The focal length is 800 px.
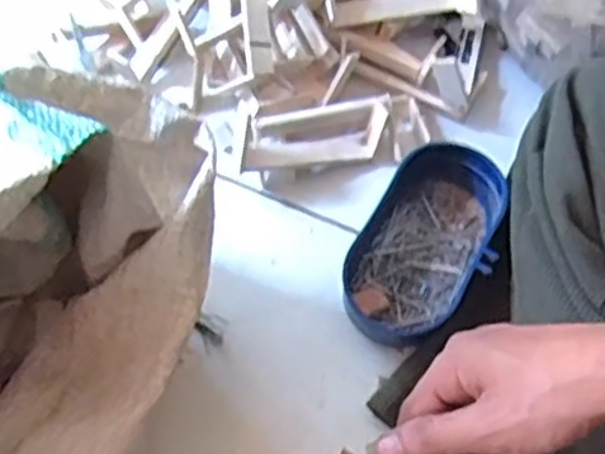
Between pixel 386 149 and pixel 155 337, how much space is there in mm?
288

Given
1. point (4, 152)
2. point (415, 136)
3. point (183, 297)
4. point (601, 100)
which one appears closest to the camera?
point (4, 152)

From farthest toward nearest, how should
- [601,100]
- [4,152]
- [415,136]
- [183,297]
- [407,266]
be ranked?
[415,136] → [407,266] → [601,100] → [183,297] → [4,152]

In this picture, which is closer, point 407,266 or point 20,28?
point 407,266

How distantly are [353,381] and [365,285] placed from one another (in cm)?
6.8

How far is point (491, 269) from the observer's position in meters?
0.539

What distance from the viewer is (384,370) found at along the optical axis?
22.00 inches

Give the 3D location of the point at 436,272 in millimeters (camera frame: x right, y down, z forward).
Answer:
(99, 33, 582)

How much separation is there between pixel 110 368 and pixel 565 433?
0.775 ft

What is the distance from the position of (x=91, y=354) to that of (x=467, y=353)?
20.9 centimetres

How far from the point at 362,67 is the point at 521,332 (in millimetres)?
325

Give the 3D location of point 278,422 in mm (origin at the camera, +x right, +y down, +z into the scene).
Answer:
(-16, 134, 544)

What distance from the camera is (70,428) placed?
1.353ft

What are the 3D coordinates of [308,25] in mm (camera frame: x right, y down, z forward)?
(5, -153, 606)

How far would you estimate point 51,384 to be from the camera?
1.489 feet

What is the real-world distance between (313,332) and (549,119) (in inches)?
8.61

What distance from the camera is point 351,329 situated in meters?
0.570

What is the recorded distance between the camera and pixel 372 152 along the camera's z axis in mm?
620

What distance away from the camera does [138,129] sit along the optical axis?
43.2 cm

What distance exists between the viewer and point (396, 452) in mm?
409

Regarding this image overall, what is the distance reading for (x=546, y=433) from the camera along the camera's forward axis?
36.8 centimetres

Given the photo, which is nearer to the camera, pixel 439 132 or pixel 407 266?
pixel 407 266

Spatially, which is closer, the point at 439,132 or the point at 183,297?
the point at 183,297
